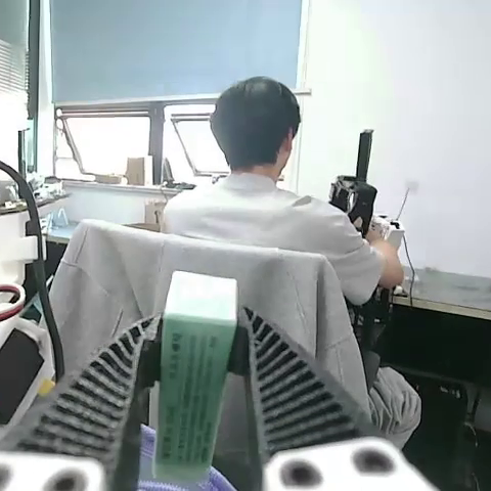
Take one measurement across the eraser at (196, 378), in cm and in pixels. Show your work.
Real span: about 1.8 cm
Edges: (161, 376), (225, 380)
Span in the image = sqrt((225 - 161)^2 + (380 - 376)^2) = 64 px
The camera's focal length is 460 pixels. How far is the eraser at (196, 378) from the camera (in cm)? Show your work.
Depth = focal length * real span / span in the image = 460 * 1.8 / 64 = 12.9 cm
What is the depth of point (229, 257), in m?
0.708
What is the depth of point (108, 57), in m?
2.655
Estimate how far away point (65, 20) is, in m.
2.787
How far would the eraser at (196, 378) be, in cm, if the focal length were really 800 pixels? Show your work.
Depth = focal length * real span / span in the image = 800 * 1.8 / 64 = 22.5 cm
